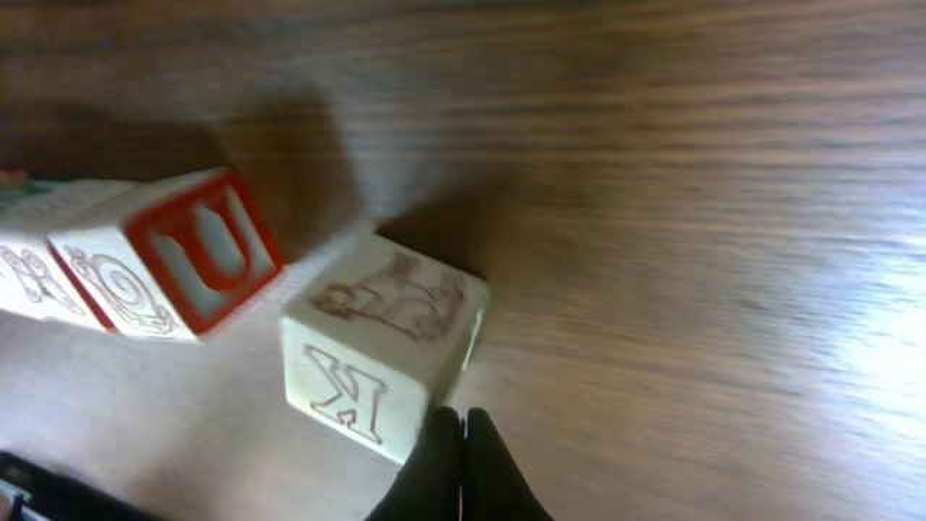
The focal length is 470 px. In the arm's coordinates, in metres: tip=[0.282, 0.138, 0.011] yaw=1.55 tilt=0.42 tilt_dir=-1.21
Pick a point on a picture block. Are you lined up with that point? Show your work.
Picture block: at (381, 324)
Where the gripper would land: (493, 359)
Error right in the image: about -0.016 m
Error up in the image: about 0.023 m
Image right, in the arm's axes = (cos(yaw), sin(yaw)) = (cos(1.55), sin(1.55)) = (0.021, 1.000)
Image up, in the arm's axes = (-sin(yaw), cos(yaw)) = (-1.000, 0.021)
Move = error right * image right + error up * image up = -0.016 * (0.021, 1.000) + 0.023 * (-1.000, 0.021) = (-0.023, -0.016) m
Target = tip + move = (0.282, 0.138) + (-0.023, -0.016) = (0.259, 0.122) m
Length of the move = sqrt((-0.023)^2 + (-0.016)^2) = 0.028 m
Lined up (within 0.02 m)? 0.028 >= 0.02, so no
